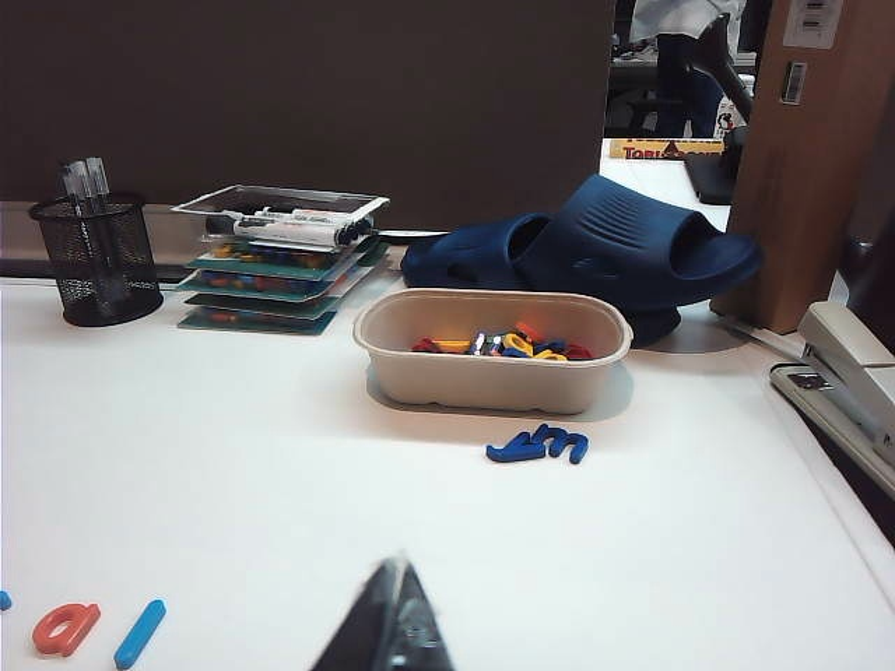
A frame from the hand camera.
Is the stapler near (x=846, y=369) positioned less than 0.3 metres from the arm's fingertips? No
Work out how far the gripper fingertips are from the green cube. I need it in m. I can't spot any green cube.
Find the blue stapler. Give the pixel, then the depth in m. I can't tell, because I don't see any blue stapler.
